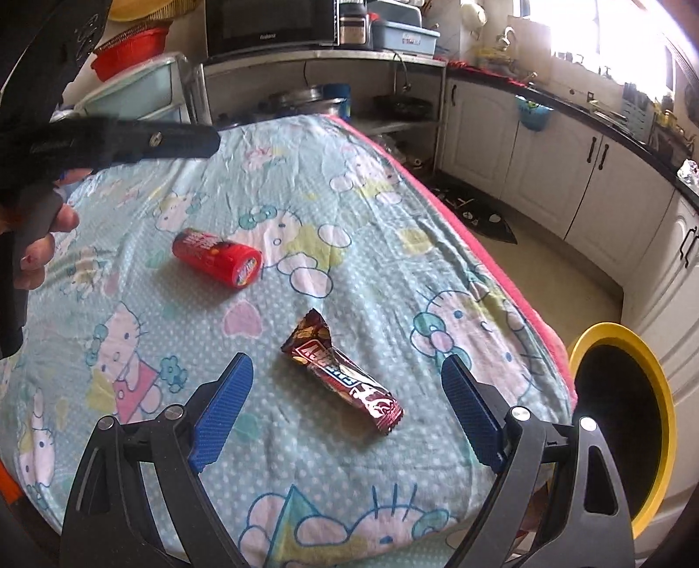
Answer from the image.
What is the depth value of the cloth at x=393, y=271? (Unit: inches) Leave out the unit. 8.2
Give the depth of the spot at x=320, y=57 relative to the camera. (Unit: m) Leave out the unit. 0.671
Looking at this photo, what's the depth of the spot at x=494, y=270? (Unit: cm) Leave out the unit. 20.6
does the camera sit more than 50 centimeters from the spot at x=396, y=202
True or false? False
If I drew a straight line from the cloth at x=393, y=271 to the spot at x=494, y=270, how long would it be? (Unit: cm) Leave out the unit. 9.0
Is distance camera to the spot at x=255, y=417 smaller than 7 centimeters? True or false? False
